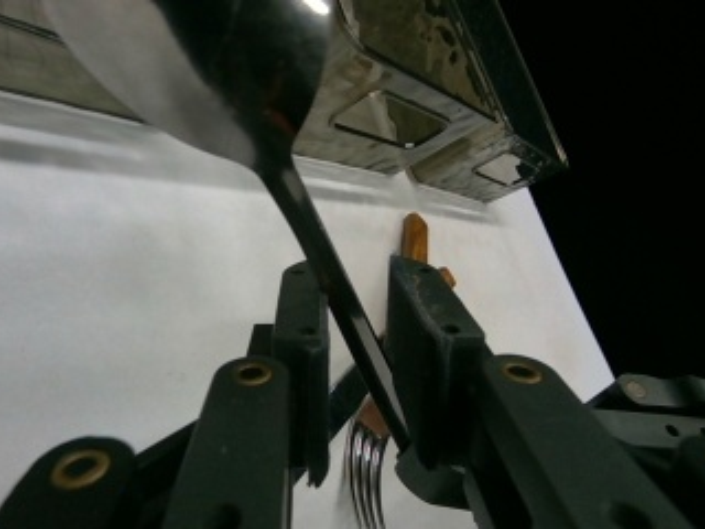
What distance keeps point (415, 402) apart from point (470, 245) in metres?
0.330

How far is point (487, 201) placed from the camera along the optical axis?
1.529 feet

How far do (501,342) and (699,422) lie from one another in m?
0.244

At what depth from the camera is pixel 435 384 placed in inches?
3.07

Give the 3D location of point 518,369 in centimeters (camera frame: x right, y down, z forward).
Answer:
(2.5, 1.6, 7.3)

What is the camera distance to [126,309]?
5.97 inches

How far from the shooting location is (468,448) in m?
0.079

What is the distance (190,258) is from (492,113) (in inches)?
8.87

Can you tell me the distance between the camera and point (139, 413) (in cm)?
14.3

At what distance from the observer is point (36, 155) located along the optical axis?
147mm

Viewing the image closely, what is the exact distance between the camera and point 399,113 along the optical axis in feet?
0.806

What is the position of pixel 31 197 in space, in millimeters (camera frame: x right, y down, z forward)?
(-99, -21, 141)

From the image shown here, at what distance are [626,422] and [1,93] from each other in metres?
0.201

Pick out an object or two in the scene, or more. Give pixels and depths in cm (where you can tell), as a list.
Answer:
- thin shiny spoon (225, 78)
- fork (366, 479): 20.4 cm
- white table (49, 276): 13.6 cm

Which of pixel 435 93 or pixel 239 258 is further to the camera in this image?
pixel 435 93

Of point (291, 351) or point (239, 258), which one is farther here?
point (239, 258)

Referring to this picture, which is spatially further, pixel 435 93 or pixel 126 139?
pixel 435 93

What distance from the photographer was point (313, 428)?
7.5 cm
